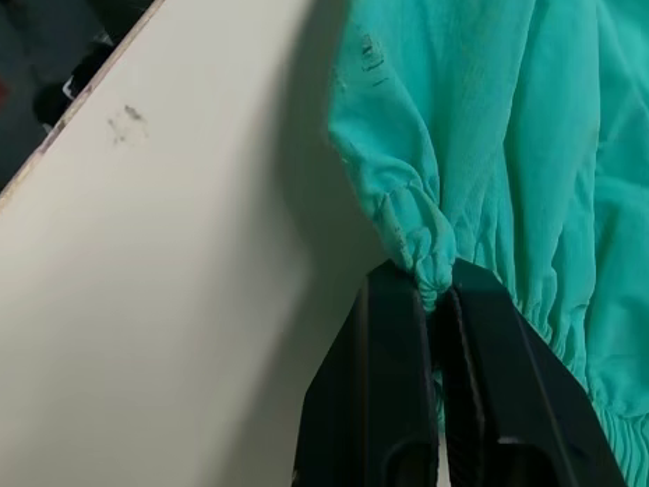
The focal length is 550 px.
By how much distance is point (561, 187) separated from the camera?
10.9 centimetres

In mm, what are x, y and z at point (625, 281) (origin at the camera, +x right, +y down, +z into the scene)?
(67, 9, 118)

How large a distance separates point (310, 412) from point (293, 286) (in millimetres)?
50

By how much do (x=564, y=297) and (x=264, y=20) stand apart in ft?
0.286

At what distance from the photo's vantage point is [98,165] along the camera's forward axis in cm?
10.7

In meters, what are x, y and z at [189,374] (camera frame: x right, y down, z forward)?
(-0.026, 0.025, 0.108)

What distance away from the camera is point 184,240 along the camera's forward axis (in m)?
0.110

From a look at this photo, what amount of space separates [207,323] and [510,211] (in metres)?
0.063

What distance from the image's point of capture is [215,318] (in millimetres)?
110

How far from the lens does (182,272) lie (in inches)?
4.29

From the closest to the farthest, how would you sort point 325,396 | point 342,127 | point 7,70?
point 325,396, point 342,127, point 7,70

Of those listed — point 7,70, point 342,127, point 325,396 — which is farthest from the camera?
point 7,70

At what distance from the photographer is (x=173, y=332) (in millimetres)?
108

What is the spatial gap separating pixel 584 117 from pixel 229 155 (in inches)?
3.00

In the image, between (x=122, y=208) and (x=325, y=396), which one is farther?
(x=122, y=208)

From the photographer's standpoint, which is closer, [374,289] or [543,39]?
[374,289]

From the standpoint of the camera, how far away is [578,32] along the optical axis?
11.7 cm

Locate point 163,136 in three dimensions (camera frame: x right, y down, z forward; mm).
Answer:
(-32, -21, 111)

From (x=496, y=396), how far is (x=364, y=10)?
2.68 inches

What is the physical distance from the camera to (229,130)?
11.4cm

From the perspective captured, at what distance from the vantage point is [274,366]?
11.3 centimetres

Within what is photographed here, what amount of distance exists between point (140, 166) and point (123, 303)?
0.026 metres
